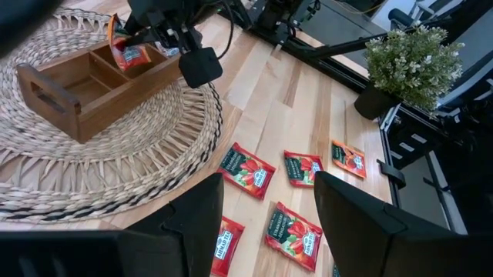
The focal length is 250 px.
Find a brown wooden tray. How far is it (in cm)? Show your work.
Location: (79, 83)
Opposite edges: (92, 46), (112, 121)
Span in pixels = sqrt((112 - 92)^2 + (121 - 46)^2) = 78 px
Real span: about 9.9 cm
Depth = focal length * real span / span in pixels = 250 * 9.9 / 78 = 31.7 cm
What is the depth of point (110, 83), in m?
0.33
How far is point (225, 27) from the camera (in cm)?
61.1
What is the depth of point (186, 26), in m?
0.28
